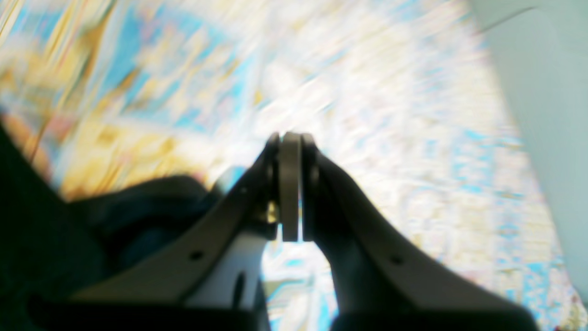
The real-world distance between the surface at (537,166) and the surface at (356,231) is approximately 50.0 cm.
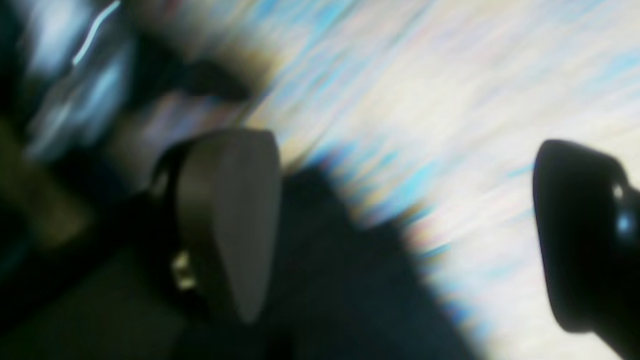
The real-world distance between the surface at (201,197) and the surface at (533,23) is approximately 43.6 cm.
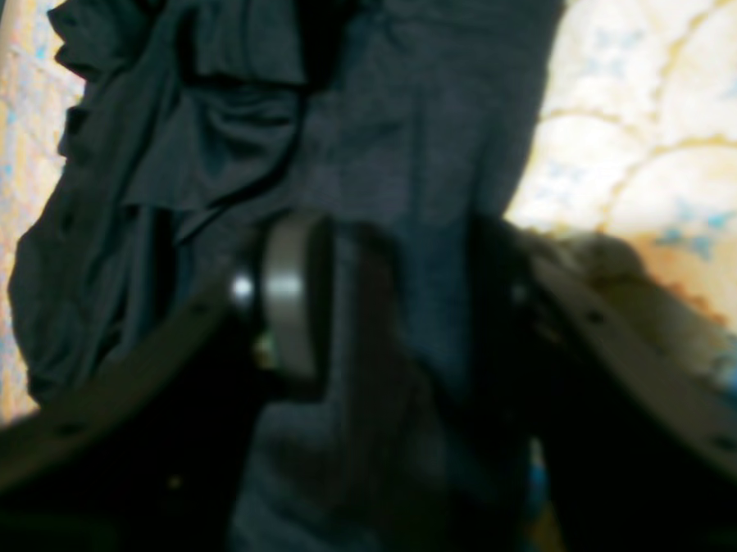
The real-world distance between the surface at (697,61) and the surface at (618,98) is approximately 1.4 cm.
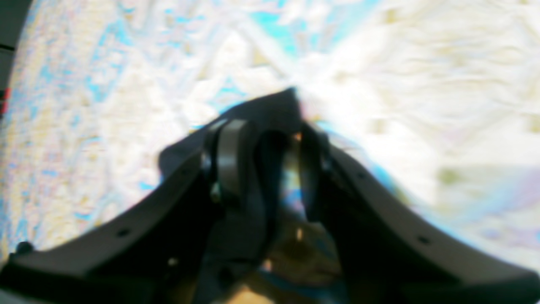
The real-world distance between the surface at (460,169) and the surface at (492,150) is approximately 1.3 cm.
